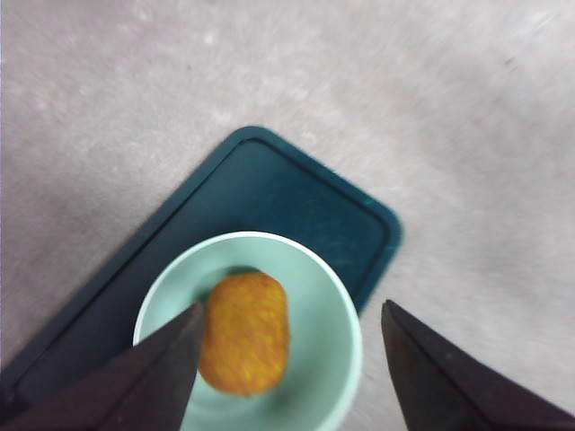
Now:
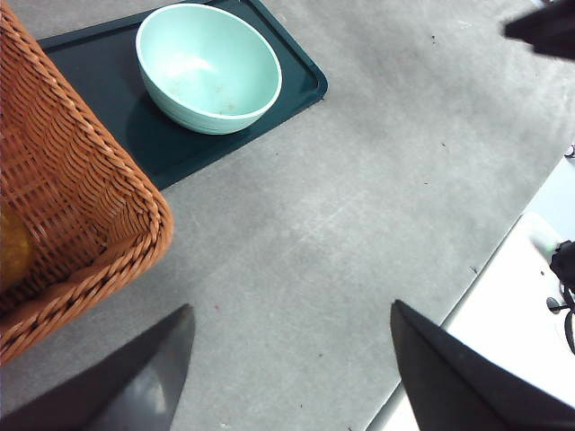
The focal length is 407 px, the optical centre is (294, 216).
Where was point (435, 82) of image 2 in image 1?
[535, 134]
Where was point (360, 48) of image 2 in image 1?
[423, 131]
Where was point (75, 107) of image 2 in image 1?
out of view
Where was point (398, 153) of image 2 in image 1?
[527, 285]
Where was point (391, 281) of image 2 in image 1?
out of view
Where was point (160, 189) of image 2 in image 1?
out of view
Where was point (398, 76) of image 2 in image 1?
[486, 152]
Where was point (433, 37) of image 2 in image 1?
[509, 61]
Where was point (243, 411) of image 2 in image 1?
out of view
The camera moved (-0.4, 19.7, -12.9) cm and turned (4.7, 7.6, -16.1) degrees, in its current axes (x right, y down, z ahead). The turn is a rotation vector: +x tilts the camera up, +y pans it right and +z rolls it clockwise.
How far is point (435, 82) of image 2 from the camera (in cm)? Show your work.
Match in image 1: (535, 134)
Lens distortion: small
Corrected for the turn = (535, 134) rotated by (-4.7, -7.6, 16.1) degrees = (474, 230)
Disparity in y = 230 − 82 = 148 px
Pixels from centre = 230 − 216 = 14 px
Depth = (focal length × move down − pixels from centre × move ahead) ÷ disparity = (407 × 19.7 − 14 × (-12.9)) ÷ 148 = (8017.9 − (-180.6)) ÷ 148 = 8198.5 ÷ 148 = 55.4 cm
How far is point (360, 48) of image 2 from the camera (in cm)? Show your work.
Match in image 1: (423, 131)
Lens distortion: small
Corrected for the turn = (423, 131) rotated by (-4.7, -7.6, 16.1) degrees = (378, 197)
Disparity in y = 197 − 48 = 149 px
Pixels from centre = 197 − 216 = -19 px
Depth = (focal length × move down − pixels from centre × move ahead) ÷ disparity = (407 × 19.7 − (-19) × (-12.9)) ÷ 149 = (8017.9 − 245.1) ÷ 149 = 7772.8 ÷ 149 = 52.2 cm
